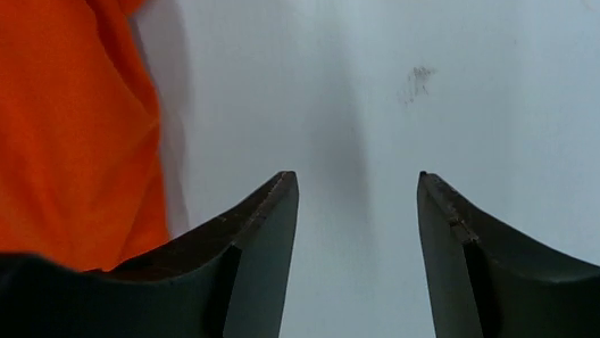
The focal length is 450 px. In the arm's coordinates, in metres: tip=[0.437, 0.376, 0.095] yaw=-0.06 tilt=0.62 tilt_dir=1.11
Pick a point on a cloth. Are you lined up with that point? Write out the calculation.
Cloth: at (84, 107)
Going straight down, the gripper lands at: (314, 115)
Gap right in the image ≈ -0.094 m
Gap up in the image ≈ 0.019 m
Image right, in the arm's axes = (cos(yaw), sin(yaw)) = (cos(-0.06), sin(-0.06)) = (0.998, -0.060)
Image up, in the arm's axes = (-sin(yaw), cos(yaw)) = (0.060, 0.998)
Move = gap right * image right + gap up * image up = -0.094 * (0.998, -0.060) + 0.019 * (0.060, 0.998) = (-0.093, 0.025) m
New position = tip + move = (0.437, 0.376) + (-0.093, 0.025) = (0.344, 0.401) m
Length of the move = sqrt((-0.093)^2 + 0.025^2) = 0.096 m
Lined up (within 0.02 m)? 0.096 >= 0.02, so no
